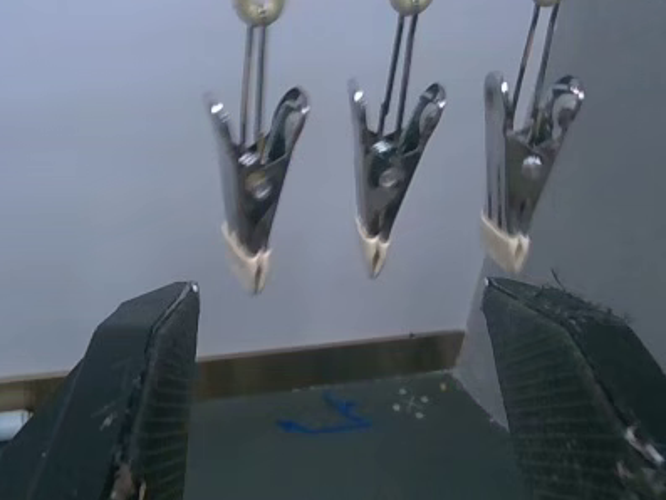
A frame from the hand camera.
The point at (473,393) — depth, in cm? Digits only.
124.9
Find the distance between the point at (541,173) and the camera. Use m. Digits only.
0.168
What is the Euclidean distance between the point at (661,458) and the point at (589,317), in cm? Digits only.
2.3
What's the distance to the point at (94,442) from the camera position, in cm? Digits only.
6.1
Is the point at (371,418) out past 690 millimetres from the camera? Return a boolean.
true
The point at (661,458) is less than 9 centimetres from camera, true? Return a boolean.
true
